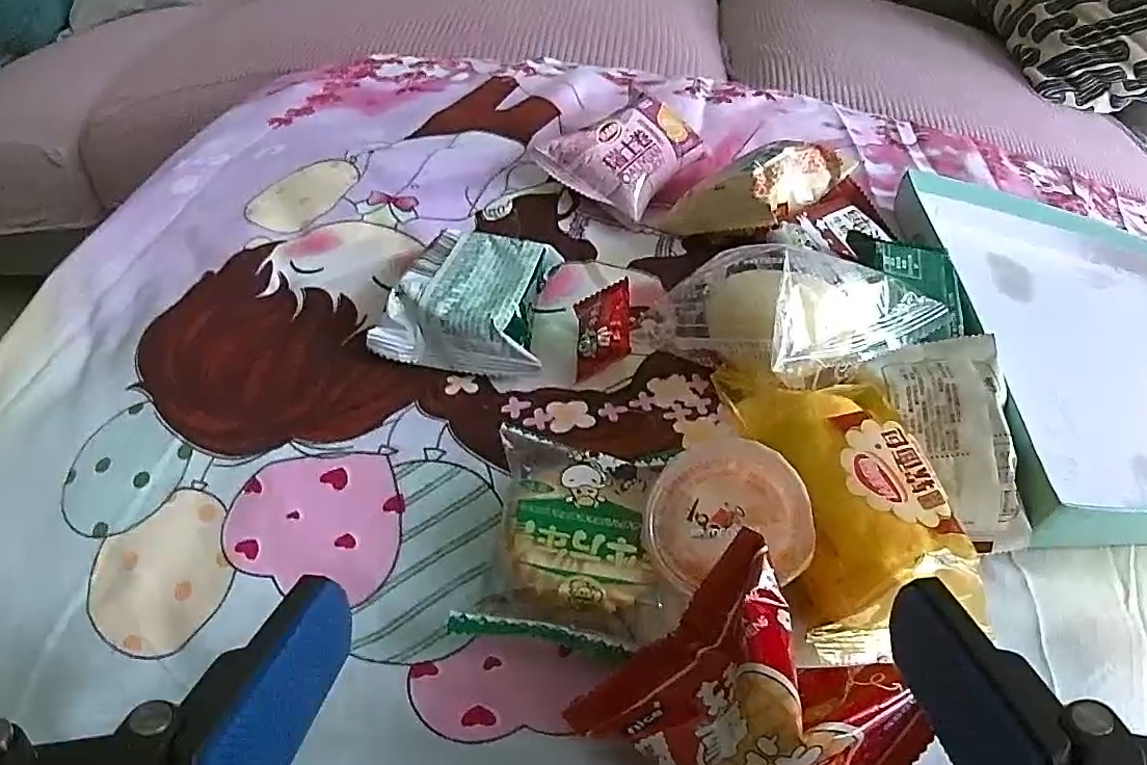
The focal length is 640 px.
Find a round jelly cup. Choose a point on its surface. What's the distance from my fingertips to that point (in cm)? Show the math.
Where the fingertips would meet: at (615, 567), depth: about 13.1 cm
Round jelly cup: at (722, 518), depth: about 17.5 cm
Forward = object depth - fingertip depth = 17.5 - 13.1 = 4.4 cm
Right of the fingertips: about 3.0 cm
Down from the fingertips: about -0.2 cm
Straight-line distance = sqrt(forward^2 + right^2 + down^2) = sqrt(4.4^2 + 3.0^2 + (-0.2)^2) = 5.3 cm
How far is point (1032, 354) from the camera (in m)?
0.273
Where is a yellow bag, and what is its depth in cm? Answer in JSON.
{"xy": [870, 507], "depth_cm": 16.7}
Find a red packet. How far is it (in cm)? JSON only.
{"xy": [749, 734], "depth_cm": 12.2}
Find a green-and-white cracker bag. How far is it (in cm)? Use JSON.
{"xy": [574, 548], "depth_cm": 17.7}
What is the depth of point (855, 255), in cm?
27.1
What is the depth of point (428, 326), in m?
0.234
